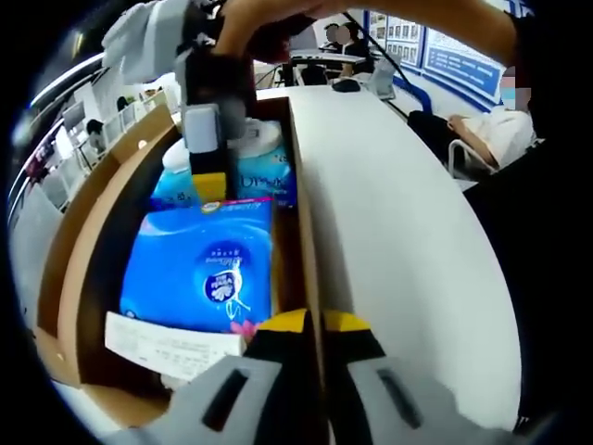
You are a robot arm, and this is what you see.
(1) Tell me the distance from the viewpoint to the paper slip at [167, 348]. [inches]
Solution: about 2.6 in
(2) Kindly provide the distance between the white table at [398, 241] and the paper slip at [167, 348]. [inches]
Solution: about 8.0 in
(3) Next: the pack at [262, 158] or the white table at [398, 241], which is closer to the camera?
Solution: the pack
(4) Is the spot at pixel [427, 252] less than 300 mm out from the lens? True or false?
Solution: true
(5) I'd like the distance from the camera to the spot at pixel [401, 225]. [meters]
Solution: about 0.191 m
